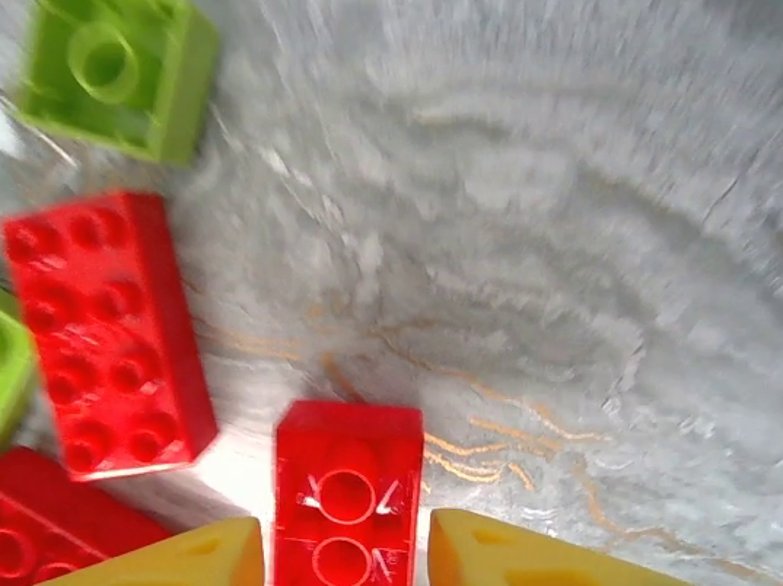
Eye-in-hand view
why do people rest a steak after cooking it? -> so it keeps its juices
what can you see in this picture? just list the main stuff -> red and green toy bricks, yellow gripper fingers
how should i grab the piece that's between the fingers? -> squeeze gently on its two long sides
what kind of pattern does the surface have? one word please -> marbled
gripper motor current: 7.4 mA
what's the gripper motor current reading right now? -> 7.4 mA
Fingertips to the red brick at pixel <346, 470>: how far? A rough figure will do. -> About 22 mm.
